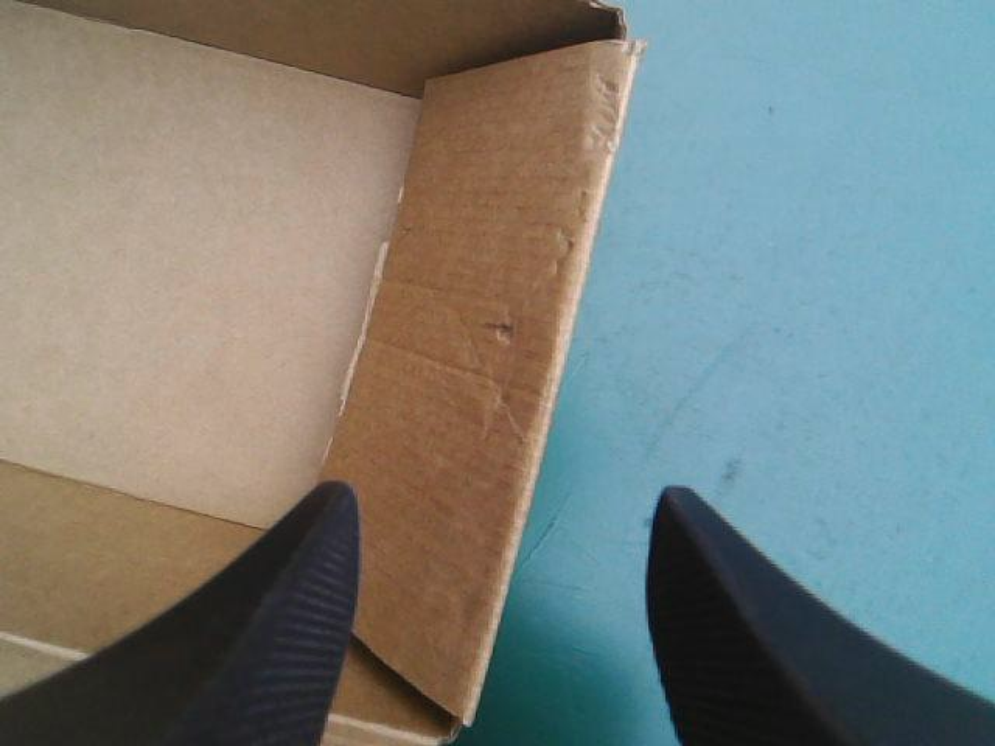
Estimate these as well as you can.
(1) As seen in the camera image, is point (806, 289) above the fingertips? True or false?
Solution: True.
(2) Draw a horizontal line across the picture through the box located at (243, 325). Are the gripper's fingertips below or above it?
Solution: In the picture, the gripper's fingertips are below the box located at (243, 325).
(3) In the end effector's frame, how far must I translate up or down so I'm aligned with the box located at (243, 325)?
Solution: It's 2.9 cm down in the gripper's frame.
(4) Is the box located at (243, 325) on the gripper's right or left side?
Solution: Easy: left.
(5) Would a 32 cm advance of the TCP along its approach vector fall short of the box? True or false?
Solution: false
